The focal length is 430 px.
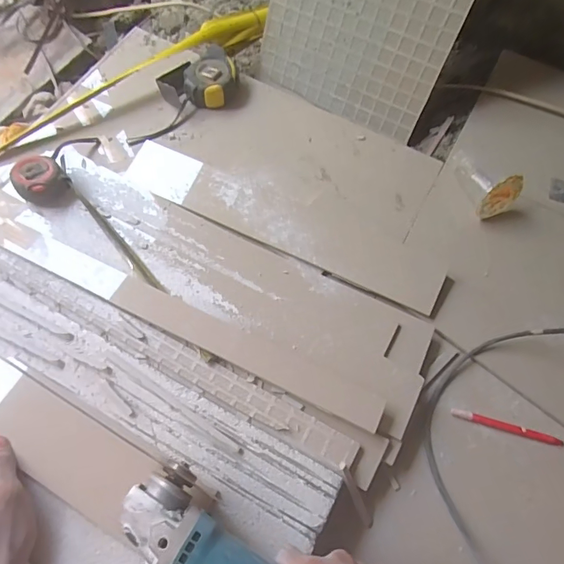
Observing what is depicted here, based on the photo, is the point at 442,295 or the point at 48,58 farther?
the point at 48,58

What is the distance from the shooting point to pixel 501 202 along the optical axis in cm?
61.1

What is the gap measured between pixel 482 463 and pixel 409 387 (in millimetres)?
124

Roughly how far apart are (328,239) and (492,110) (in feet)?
1.243

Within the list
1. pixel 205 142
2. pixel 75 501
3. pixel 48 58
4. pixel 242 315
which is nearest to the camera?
pixel 75 501

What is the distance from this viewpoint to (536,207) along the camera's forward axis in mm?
637

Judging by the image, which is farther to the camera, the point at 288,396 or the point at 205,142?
the point at 205,142

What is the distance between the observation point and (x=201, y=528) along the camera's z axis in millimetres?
330

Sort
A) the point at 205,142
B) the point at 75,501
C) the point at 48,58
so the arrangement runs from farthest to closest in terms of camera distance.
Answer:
1. the point at 48,58
2. the point at 205,142
3. the point at 75,501

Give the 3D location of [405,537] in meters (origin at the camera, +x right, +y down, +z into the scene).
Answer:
(0.135, 0.279, 0.469)

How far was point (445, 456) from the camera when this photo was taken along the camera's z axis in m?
0.499

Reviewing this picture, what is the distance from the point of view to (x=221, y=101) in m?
0.683

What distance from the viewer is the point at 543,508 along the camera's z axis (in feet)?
1.577

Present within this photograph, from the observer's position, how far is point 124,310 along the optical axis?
0.508 m

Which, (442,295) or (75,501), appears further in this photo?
(442,295)

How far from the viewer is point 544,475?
491 mm

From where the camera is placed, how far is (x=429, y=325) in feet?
1.775

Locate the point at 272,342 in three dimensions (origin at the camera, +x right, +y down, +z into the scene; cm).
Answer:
(-1.2, 7.1, 50.5)

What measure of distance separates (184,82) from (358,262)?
39.3cm

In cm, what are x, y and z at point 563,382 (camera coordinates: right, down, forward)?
(34.0, 12.1, 52.0)

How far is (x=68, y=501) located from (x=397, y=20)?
0.735m

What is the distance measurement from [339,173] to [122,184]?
0.316 meters

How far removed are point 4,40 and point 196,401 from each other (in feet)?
2.666
